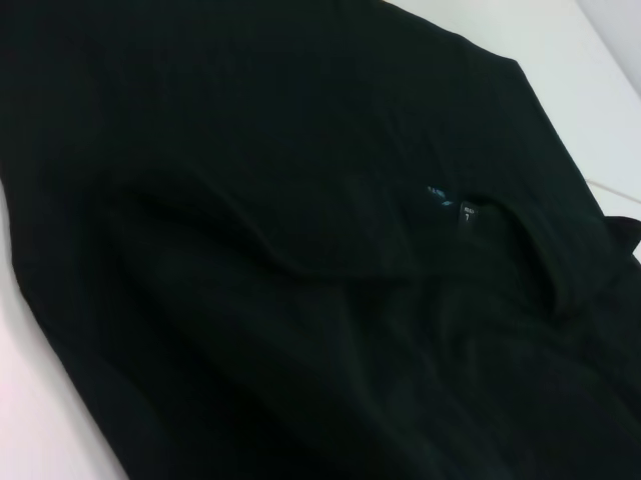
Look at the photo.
Please estimate how far the spot at 622,50 lies from the spot at 76,141. Use cm. A rough figure will do. Number only.
=> 93
the spot at 408,216 or the spot at 622,50 nearer to camera
=> spot at 408,216
How far from the camera would you say the spot at 456,266 is? Use cm. A rough figure will do. Number only.
=> 35
Give the depth of the spot at 47,430 relative to the camera. Use cm. A rough figure will do. Number only.
=> 17
Distance, the spot at 47,430 to the spot at 456,266? Use cm. A rough figure will do. Number only.
=> 24
Checking: how far is the spot at 76,141 from my camera right now? Use cm. A rough figure will do. Number only.
=> 23
